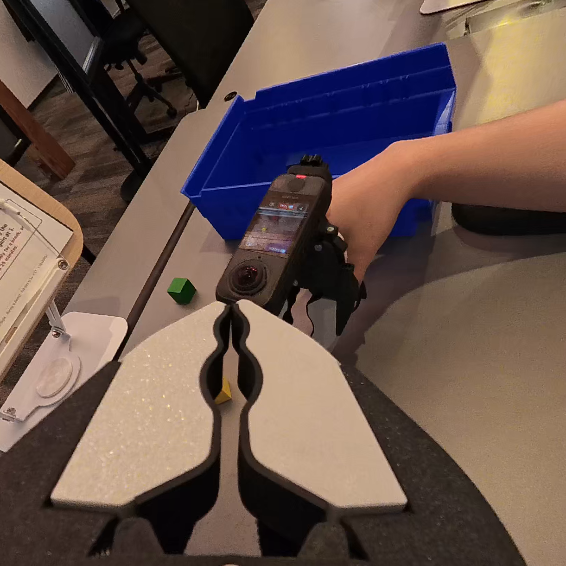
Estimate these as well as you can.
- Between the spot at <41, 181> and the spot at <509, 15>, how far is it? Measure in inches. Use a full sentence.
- The vector from the spot at <509, 15> to the spot at <41, 181> has a length of 132.4 inches.
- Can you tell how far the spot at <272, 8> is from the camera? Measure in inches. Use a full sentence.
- From the viewpoint of this photo, the spot at <272, 8> is 47.3 inches away.
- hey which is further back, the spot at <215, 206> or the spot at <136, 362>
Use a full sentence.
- Measured from the camera, the farther of the spot at <215, 206> and the spot at <136, 362> is the spot at <215, 206>.
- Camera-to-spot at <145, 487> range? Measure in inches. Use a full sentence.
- The camera is separated from the spot at <145, 487> by 2.3 inches.
